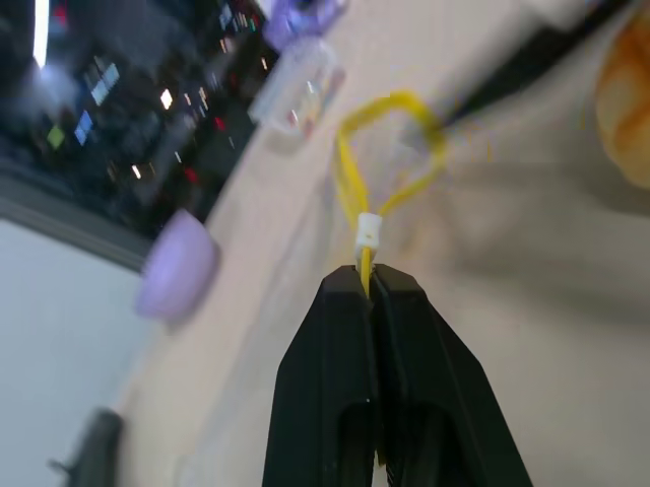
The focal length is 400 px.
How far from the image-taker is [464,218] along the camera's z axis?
0.20 meters

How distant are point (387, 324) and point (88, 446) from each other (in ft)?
1.59

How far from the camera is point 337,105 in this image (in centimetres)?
41.2

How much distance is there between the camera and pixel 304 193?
372 mm

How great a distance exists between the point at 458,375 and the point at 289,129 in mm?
429

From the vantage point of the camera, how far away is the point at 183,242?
1.457 ft

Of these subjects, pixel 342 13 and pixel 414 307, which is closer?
pixel 414 307

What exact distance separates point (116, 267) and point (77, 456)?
1.337 ft

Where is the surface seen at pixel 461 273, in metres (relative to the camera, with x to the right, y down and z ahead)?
(0.062, 0.012, 0.182)

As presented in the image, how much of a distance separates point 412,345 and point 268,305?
0.27 metres

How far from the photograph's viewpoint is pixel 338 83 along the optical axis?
0.43 m

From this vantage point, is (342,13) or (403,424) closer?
(403,424)

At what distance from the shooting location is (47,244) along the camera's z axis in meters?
0.73

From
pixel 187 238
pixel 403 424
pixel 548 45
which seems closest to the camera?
pixel 403 424

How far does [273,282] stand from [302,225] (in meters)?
0.05

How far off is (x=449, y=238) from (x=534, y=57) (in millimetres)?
100

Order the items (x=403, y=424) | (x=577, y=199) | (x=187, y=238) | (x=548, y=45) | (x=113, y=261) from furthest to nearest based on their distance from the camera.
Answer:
(x=113, y=261) > (x=187, y=238) > (x=577, y=199) > (x=548, y=45) > (x=403, y=424)

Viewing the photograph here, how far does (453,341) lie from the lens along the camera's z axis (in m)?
0.07

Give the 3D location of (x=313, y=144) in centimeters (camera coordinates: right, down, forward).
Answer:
(-1.3, -10.7, 41.6)

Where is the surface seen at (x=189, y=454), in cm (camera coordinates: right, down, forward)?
(-11.0, 16.8, 32.1)

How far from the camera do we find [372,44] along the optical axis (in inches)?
16.19

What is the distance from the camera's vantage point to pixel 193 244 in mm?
439
